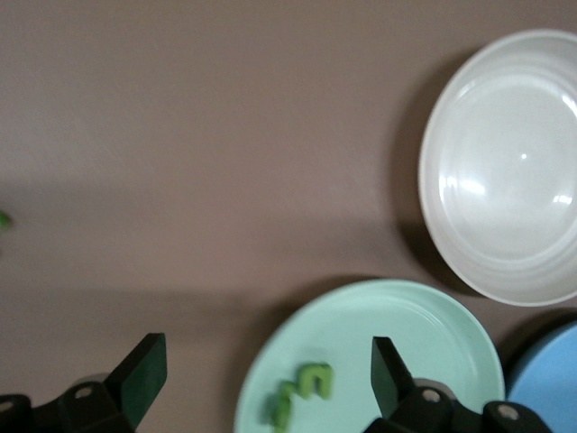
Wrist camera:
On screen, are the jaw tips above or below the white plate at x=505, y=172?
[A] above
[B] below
[B] below

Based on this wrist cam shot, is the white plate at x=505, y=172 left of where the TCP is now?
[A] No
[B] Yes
[A] No

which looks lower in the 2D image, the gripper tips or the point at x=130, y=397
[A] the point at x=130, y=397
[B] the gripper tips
[A] the point at x=130, y=397

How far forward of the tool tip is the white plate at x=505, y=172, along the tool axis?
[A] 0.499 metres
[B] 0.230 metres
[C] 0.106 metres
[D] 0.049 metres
[C] 0.106 metres

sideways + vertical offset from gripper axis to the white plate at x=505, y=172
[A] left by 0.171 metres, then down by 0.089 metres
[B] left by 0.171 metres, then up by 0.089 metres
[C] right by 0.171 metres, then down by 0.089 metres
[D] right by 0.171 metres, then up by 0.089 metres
[D] right by 0.171 metres, then up by 0.089 metres

